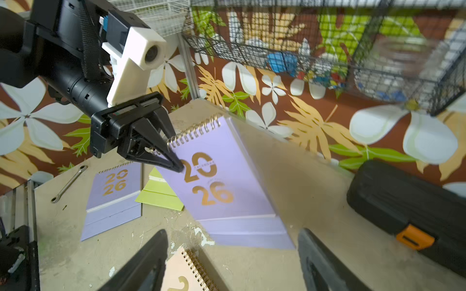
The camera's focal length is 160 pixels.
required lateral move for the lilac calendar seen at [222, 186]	Left.
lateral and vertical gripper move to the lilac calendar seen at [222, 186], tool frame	16 mm left and 70 mm down.
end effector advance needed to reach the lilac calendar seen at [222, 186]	127 mm.
